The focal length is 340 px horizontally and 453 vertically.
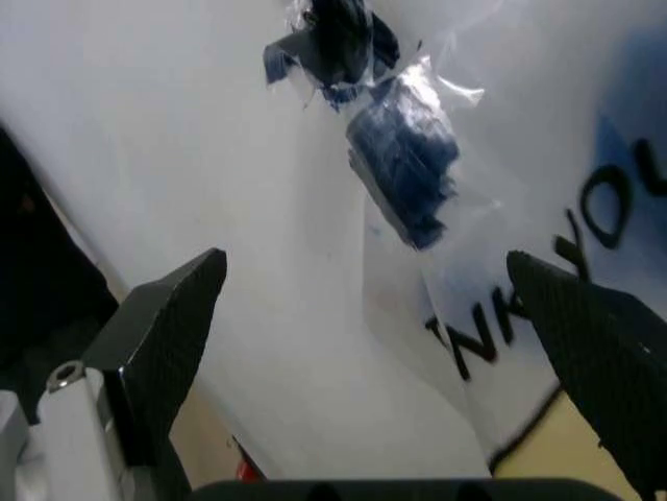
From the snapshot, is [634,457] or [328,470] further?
[328,470]

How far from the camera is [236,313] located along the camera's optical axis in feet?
1.562

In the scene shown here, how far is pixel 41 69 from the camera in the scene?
1.548ft

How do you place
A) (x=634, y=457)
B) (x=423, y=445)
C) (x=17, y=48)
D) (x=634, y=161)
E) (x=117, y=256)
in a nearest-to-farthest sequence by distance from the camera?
1. (x=634, y=457)
2. (x=634, y=161)
3. (x=423, y=445)
4. (x=17, y=48)
5. (x=117, y=256)

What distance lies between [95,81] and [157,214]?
0.138 m

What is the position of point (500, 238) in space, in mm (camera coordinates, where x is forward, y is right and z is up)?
(195, 99, 6)

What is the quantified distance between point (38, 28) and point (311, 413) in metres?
0.508

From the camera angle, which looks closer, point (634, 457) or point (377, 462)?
point (634, 457)

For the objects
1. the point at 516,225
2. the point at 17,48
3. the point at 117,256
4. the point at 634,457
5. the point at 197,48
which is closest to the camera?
the point at 634,457

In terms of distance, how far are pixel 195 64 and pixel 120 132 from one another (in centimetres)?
20.3

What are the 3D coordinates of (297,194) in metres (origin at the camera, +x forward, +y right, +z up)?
(0.285, -0.026, 0.036)

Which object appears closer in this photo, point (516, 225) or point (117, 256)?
point (516, 225)

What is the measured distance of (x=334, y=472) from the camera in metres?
0.534

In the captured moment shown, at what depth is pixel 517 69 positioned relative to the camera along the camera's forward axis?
0.509 ft

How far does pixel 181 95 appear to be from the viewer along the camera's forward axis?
31.9 centimetres

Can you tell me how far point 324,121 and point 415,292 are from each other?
0.115 m

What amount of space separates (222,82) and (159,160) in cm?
16.8

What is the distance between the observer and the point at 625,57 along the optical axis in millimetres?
132

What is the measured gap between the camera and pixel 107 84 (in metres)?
0.388

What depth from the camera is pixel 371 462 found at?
436 mm

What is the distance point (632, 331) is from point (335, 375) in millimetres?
333

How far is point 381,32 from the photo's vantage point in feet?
0.510

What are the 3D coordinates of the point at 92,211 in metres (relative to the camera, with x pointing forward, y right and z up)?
(0.642, -0.447, 0.057)
